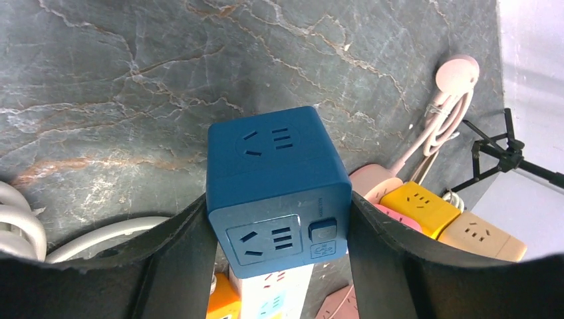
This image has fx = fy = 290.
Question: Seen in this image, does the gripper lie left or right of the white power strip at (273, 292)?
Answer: right

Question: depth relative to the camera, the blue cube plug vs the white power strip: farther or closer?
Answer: closer

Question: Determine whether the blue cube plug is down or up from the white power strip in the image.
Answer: up

